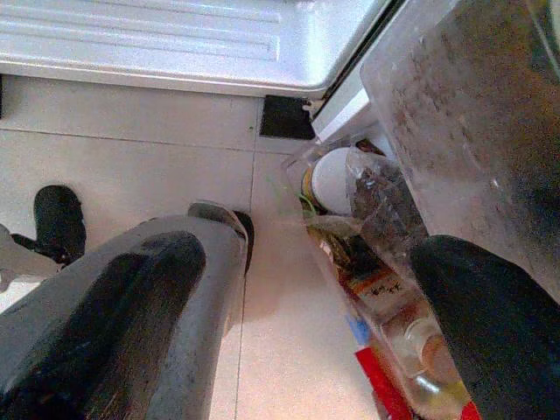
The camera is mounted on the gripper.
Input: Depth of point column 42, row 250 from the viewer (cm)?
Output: 48.7 cm
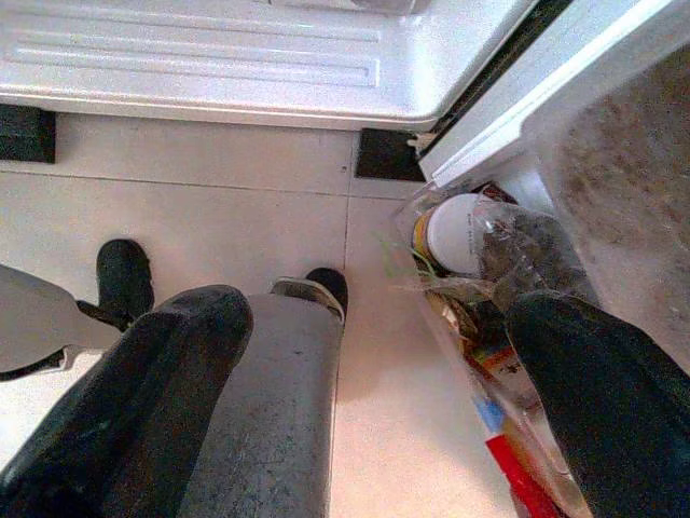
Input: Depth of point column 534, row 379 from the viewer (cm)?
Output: 9.2 cm
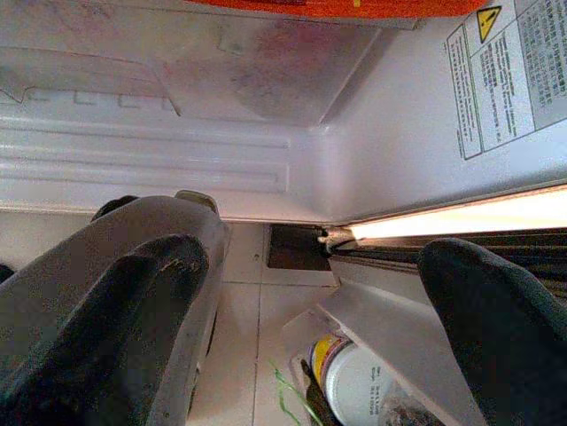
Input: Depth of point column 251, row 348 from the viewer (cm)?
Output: 61.4 cm
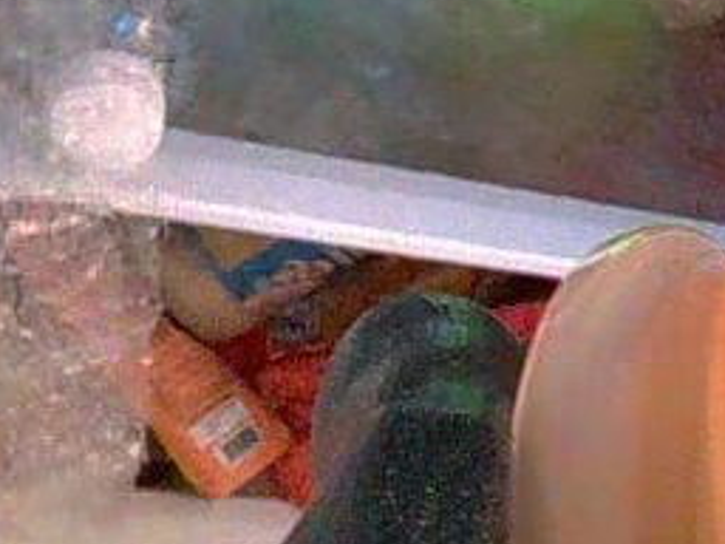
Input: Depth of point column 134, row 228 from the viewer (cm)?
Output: 31.5 cm
